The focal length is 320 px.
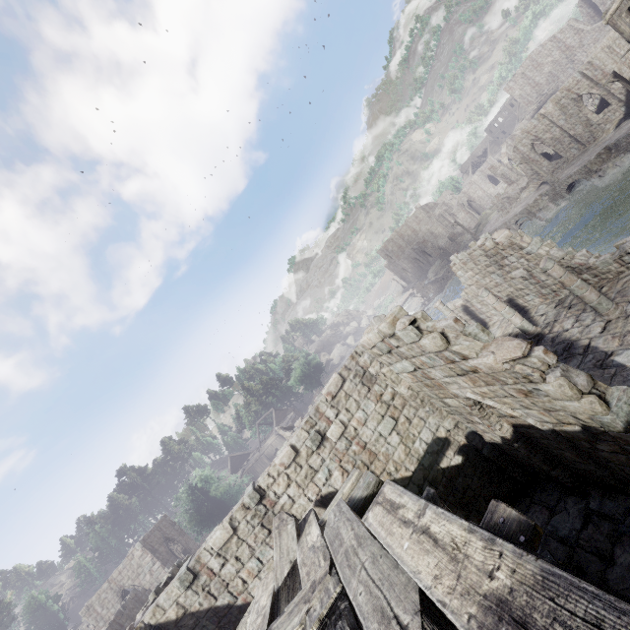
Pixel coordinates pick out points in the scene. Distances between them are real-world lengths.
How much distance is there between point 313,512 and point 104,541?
262ft

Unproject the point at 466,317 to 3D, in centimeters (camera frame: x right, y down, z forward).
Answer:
(1070, 17, 2231)

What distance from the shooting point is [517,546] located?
7.60 feet

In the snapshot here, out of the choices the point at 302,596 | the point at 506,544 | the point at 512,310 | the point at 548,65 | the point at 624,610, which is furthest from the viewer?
the point at 548,65

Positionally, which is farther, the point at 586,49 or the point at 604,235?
the point at 586,49

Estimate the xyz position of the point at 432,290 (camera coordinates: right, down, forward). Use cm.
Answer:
(2427, -498, 6500)

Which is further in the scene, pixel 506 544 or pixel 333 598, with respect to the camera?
pixel 333 598

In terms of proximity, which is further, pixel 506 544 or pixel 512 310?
pixel 512 310

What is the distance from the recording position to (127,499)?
70.0m

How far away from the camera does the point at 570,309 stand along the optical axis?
14.5 meters

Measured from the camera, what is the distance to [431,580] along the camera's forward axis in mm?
2643

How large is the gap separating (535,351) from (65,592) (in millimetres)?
105938

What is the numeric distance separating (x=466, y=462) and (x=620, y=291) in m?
9.62

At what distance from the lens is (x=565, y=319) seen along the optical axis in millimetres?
14312

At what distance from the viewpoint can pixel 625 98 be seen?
30.2 meters

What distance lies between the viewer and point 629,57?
99.0 feet

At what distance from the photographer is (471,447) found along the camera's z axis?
1023 centimetres

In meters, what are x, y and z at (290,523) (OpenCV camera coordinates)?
(-0.58, 5.01, 7.58)

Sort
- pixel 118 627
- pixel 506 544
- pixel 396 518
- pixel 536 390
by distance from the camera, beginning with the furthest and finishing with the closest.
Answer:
pixel 118 627 → pixel 536 390 → pixel 396 518 → pixel 506 544

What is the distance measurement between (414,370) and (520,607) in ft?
24.0

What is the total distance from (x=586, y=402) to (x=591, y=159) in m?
38.4

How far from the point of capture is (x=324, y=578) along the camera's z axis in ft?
14.9

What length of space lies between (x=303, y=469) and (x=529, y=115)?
67350 mm
